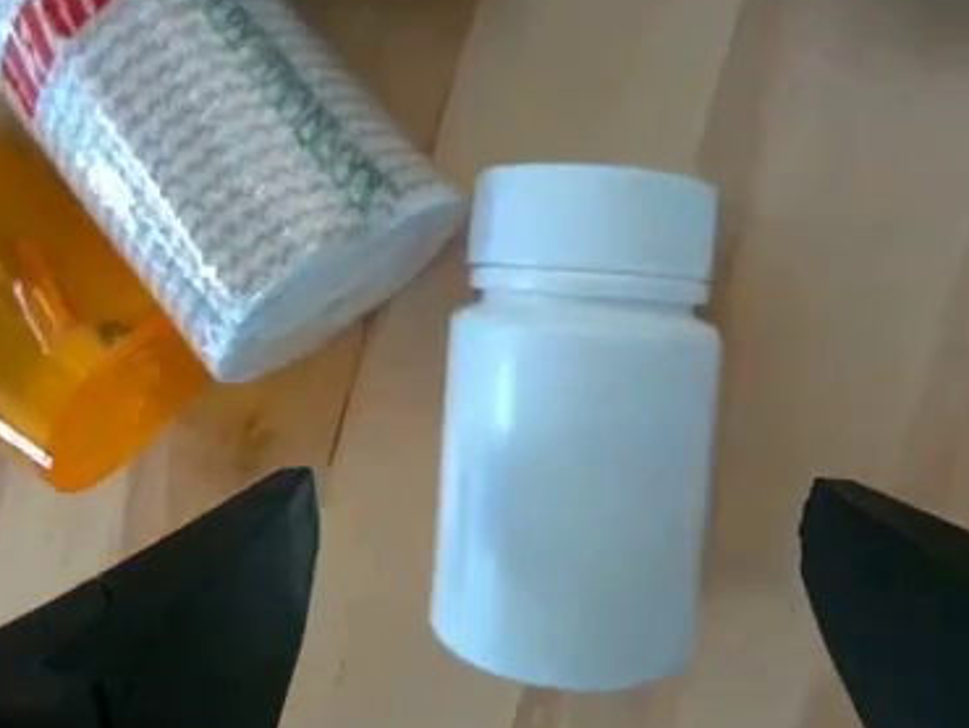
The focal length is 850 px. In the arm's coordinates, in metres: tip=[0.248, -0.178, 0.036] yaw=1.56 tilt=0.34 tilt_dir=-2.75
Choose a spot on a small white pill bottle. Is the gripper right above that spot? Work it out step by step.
Small white pill bottle: at (582, 375)
Where the gripper would land: (562, 496)
Gap right in the image: about 0.003 m
Gap up in the image: about 0.017 m
Image right, in the arm's axes = (cos(yaw), sin(yaw)) = (cos(1.56), sin(1.56)) = (0.011, 1.000)
Image up, in the arm's axes = (-sin(yaw), cos(yaw)) = (-1.000, 0.011)
Move = gap right * image right + gap up * image up = 0.003 * (0.011, 1.000) + 0.017 * (-1.000, 0.011) = (-0.017, 0.003) m
New position = tip + move = (0.248, -0.178) + (-0.017, 0.003) = (0.231, -0.175) m
Distance to move = sqrt((-0.017)^2 + 0.003^2) = 0.017 m
Lined up (within 0.02 m)? 0.017 < 0.02, so yes
